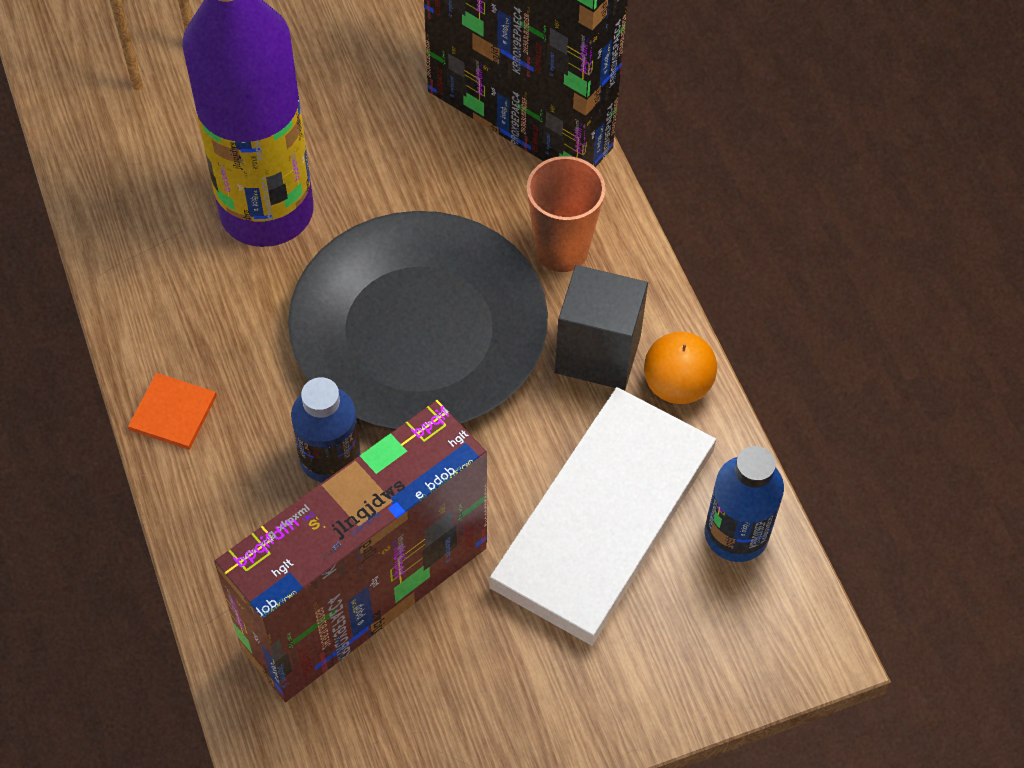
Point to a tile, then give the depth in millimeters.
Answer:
[172,411], 1560 millimeters

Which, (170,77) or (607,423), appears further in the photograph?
(170,77)

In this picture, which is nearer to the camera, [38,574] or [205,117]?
[205,117]

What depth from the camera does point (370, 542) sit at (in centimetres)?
132.6

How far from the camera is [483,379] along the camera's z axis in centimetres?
157.7

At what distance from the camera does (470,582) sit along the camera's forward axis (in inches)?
58.68

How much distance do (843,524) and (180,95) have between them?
110.8cm

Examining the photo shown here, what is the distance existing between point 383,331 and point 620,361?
21.8cm

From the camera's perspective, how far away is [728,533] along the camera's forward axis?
4.804ft

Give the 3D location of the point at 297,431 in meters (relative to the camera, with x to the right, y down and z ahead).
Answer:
(-0.175, 0.039, 1.476)

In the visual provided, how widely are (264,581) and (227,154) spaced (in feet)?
1.377

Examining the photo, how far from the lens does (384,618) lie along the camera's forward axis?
1.456 metres

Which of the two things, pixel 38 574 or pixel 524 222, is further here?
pixel 38 574

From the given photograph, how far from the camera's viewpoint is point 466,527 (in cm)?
143.9

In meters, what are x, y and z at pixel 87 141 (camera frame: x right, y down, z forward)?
(-0.402, -0.230, 1.715)

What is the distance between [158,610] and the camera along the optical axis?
2.328 meters

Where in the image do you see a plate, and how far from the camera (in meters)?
(419, 316), 1.616 meters

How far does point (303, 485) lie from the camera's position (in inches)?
60.38

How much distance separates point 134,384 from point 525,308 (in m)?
0.350
